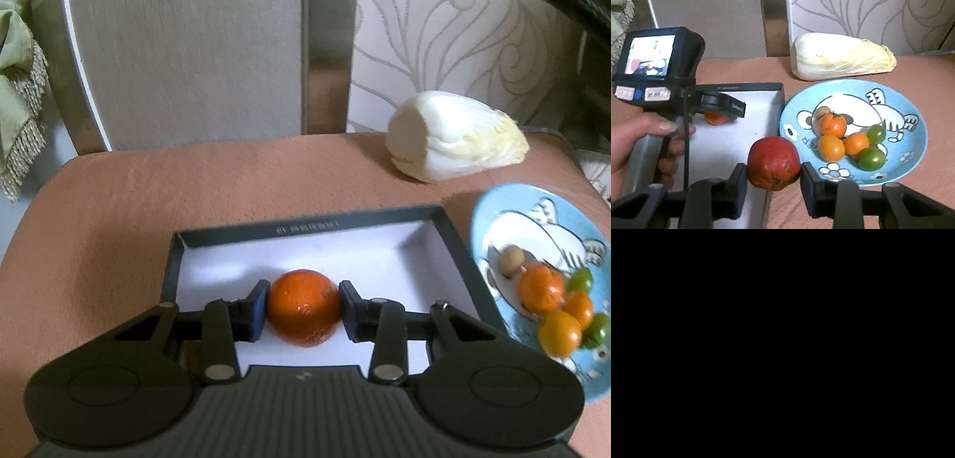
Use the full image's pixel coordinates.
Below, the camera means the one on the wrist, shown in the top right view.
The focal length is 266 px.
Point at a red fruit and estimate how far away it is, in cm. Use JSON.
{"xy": [774, 163], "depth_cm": 13.1}
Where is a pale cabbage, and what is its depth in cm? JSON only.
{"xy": [843, 56], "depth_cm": 44.0}
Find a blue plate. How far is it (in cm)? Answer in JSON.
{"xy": [910, 160], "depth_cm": 29.5}
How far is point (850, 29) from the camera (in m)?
0.617
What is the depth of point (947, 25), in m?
0.550
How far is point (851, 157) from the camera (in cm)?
33.3
